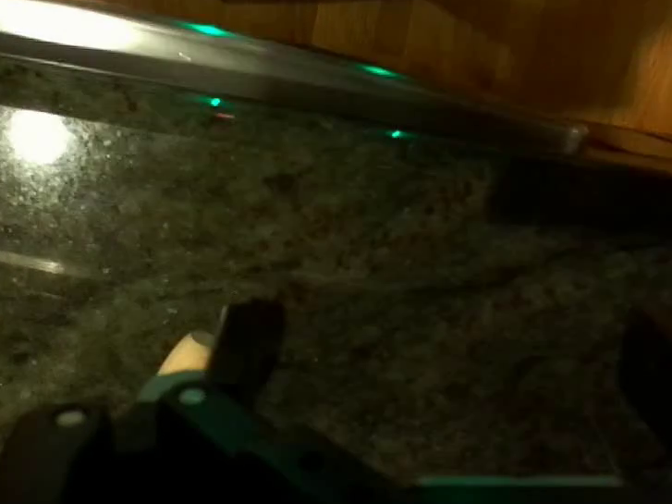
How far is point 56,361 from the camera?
0.966 ft

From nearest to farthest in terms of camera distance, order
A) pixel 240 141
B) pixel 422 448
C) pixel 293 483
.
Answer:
pixel 293 483 < pixel 240 141 < pixel 422 448

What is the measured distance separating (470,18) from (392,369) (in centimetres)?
95.1

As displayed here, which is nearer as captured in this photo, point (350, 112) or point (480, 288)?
point (480, 288)

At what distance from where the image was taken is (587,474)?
0.291m

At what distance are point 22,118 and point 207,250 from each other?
0.089m

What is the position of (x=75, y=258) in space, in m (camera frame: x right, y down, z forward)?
(-0.109, 0.003, 0.280)

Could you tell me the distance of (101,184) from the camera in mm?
271

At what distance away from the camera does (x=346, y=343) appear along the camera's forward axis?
0.283 metres

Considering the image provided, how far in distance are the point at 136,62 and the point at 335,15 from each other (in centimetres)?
88.8

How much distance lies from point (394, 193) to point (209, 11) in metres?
0.981

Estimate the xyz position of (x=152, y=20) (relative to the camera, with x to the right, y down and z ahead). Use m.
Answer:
(-0.082, -0.104, 0.302)

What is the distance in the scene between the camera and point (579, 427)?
0.286 meters

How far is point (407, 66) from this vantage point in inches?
44.92

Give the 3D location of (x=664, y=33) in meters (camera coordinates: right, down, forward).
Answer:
(0.516, -0.344, 1.099)

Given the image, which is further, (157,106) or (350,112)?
(350,112)

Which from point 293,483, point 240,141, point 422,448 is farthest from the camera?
point 422,448

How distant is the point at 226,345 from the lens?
0.134 meters

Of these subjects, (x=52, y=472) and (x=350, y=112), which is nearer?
(x=52, y=472)

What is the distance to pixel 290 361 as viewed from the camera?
11.28 inches

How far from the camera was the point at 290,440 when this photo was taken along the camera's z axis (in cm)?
9.6

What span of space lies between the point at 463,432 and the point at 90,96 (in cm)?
20.6

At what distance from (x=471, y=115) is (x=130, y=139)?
146mm
